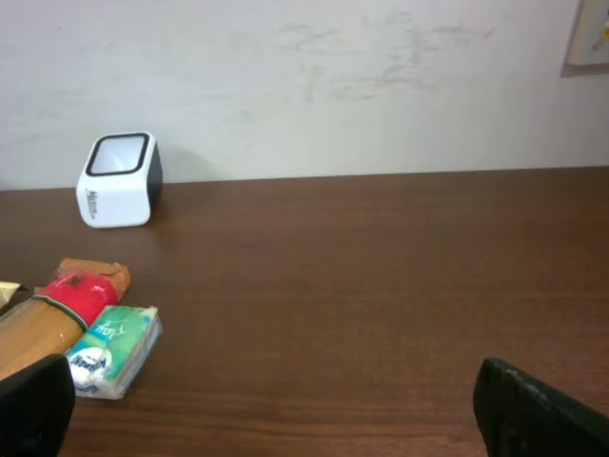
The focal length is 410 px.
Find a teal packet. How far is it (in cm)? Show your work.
Pixel: (107, 356)
Opposite edges: (80, 396), (136, 309)
Apparent size = sqrt((136 - 80)^2 + (396 - 309)^2) = 103 px
Actual size: about 7.4 cm
Depth = focal length * actual size / apparent size = 410 * 7.4 / 103 = 29.5 cm
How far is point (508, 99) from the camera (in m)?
0.56
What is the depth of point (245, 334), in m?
0.35
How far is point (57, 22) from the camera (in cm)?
54.7
